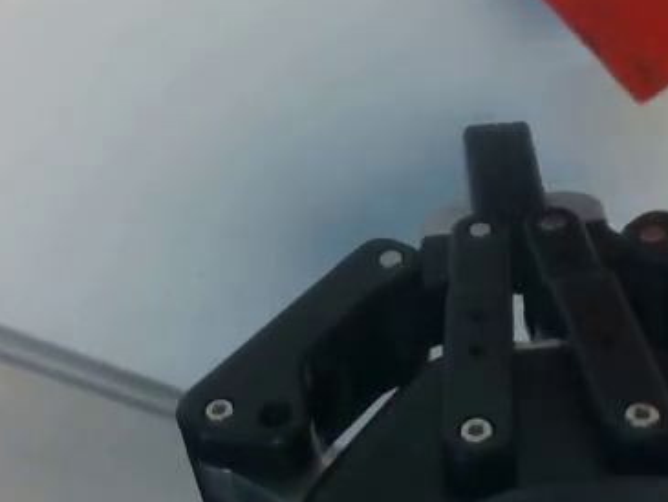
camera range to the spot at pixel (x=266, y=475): 15.5 cm.
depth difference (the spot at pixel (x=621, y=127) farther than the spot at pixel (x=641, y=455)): 17.5 cm.
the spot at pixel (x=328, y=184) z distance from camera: 32.5 cm.
